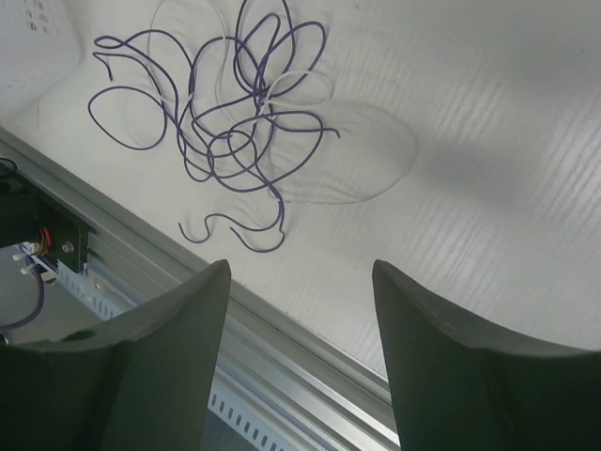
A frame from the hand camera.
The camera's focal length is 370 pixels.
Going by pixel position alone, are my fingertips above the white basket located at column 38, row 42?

No

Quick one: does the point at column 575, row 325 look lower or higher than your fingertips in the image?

Lower

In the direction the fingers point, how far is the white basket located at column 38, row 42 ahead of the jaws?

~22 centimetres

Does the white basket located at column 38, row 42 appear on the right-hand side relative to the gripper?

No

